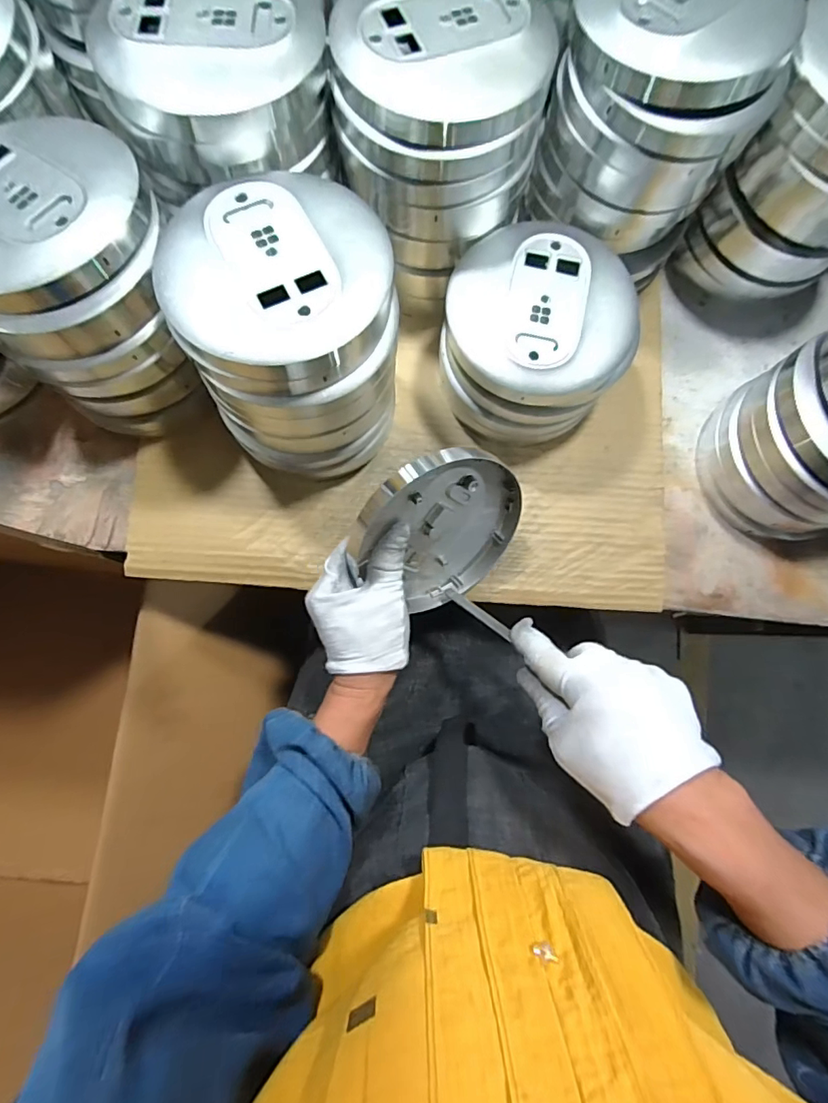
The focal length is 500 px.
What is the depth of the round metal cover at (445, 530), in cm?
37.3
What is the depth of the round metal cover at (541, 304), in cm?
36.0
